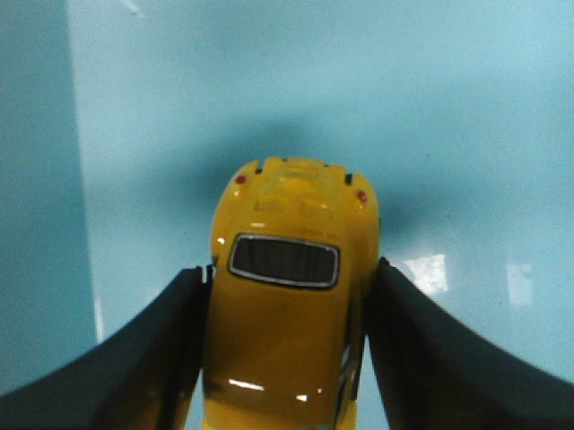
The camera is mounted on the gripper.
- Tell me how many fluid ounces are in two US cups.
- 16 fluid ounces
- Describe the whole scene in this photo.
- Two dark gripper fingers reach in from the bottom of the view, one on each side of a small, glossy toy car. The car is yellow with a dark window, and behind it is a plain, light blue surface with some bright reflections.
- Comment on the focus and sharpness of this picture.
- The image is somewhat soft, with the gripper fingers at the bottom looking blurry.
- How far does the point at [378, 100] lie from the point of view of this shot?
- 19.5 centimetres
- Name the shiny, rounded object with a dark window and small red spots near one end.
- A toy car
